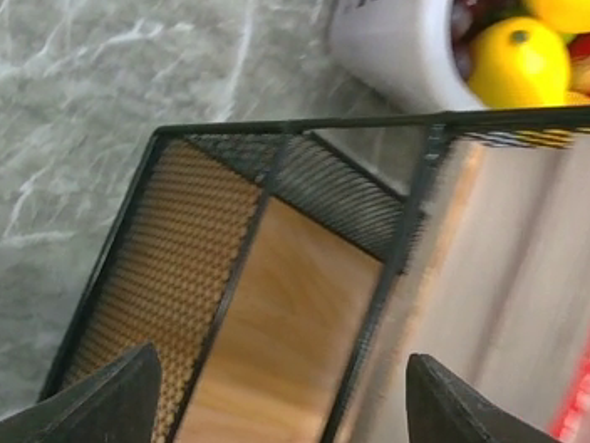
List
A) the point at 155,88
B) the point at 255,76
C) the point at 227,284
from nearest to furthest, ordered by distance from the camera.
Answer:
the point at 227,284 → the point at 155,88 → the point at 255,76

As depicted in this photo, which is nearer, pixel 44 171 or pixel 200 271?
pixel 200 271

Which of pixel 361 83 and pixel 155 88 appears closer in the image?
pixel 155 88

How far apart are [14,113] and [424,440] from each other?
21.1 centimetres

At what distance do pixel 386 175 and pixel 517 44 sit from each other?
0.11 m

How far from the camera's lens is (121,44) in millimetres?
287

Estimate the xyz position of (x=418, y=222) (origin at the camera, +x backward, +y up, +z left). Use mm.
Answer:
(-183, 0, -34)

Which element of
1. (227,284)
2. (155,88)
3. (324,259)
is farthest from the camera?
(324,259)

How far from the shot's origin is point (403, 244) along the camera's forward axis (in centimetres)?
18.1

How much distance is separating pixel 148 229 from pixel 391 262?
0.13 meters

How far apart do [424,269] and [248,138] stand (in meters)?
0.11

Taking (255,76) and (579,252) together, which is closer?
(579,252)

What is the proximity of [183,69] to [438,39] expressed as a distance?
11.6cm

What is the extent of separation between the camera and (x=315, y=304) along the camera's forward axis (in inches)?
14.09

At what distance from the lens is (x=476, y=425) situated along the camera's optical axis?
0.315ft

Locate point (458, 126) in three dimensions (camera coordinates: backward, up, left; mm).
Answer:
(-183, 26, -45)

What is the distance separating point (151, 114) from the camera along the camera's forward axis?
0.983 ft

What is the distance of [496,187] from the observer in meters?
0.17

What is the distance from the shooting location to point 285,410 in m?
0.35

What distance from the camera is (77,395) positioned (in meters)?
0.11

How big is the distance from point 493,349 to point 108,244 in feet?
0.62

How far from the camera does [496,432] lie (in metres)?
0.09

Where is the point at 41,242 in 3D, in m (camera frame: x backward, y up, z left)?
(-0.273, -0.009, 0.105)
